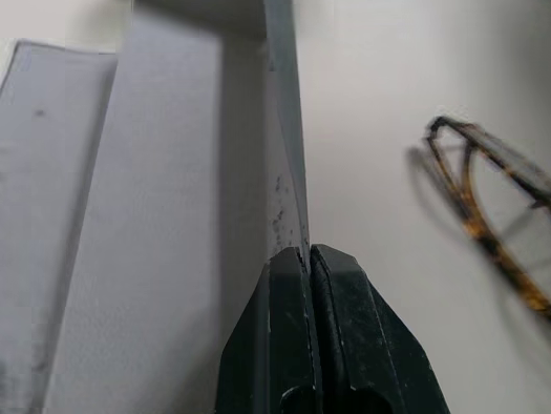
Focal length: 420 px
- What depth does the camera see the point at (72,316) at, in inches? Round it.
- 4 in
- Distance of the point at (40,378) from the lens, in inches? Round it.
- 4 in
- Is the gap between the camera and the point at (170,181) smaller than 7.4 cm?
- no
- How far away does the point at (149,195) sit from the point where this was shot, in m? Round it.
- 0.12 m
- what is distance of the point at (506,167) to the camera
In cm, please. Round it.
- 19 cm
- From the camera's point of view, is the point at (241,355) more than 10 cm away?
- no
